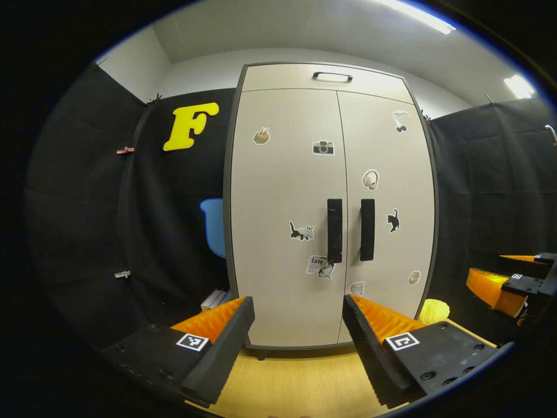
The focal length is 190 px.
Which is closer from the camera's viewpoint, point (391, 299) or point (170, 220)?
point (391, 299)

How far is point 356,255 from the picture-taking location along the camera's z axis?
35.5 cm

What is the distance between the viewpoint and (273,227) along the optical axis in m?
0.371

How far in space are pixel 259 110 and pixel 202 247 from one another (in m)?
0.674

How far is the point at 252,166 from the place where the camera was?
0.374 meters

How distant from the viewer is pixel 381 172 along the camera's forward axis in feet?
1.165

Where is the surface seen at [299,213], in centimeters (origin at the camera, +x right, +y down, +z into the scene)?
(4.1, 1.0, 36.7)

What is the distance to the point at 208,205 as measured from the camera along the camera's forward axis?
30.65 inches

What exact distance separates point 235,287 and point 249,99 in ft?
1.662

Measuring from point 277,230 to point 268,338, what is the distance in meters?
0.345

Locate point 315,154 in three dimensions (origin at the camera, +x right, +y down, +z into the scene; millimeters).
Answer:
(75, -129, 366)

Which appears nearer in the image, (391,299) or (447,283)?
(391,299)

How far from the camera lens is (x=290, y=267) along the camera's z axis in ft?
1.218

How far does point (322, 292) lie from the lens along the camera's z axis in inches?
14.48

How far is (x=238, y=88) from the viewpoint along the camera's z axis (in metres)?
0.387

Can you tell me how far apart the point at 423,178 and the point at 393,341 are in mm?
451

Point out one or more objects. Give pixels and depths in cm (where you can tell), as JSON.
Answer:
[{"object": "light wooden floor", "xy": [299, 384]}, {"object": "tall beige shoe cabinet", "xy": [288, 175], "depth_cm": 36.9}]
